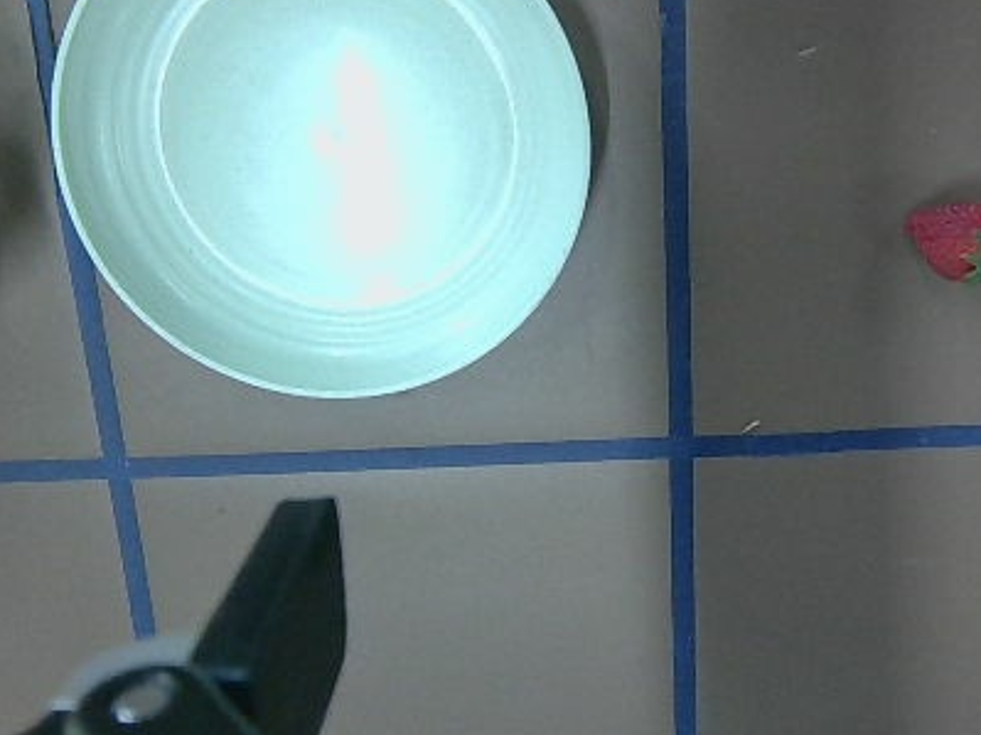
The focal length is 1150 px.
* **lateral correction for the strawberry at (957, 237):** right
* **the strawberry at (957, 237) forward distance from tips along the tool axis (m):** 0.277
